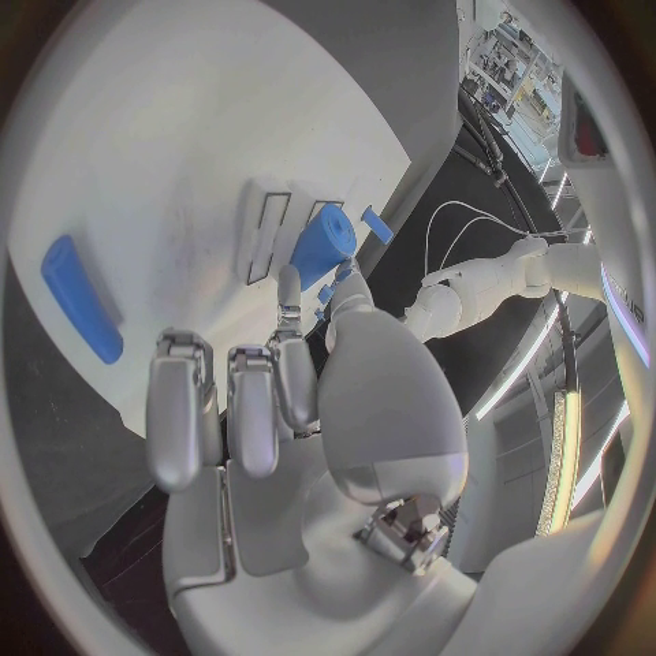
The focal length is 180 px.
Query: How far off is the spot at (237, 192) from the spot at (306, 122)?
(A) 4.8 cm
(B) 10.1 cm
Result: (A) 4.8 cm
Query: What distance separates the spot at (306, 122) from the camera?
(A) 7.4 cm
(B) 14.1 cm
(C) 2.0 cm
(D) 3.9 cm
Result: (A) 7.4 cm
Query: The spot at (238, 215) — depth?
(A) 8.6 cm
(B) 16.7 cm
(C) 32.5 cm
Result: (A) 8.6 cm
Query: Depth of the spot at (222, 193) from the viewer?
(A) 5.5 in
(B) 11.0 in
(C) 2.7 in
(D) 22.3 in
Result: (C) 2.7 in
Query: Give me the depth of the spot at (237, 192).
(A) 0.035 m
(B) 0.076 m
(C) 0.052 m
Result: (B) 0.076 m
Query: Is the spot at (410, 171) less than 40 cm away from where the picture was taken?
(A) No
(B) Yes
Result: (B) Yes
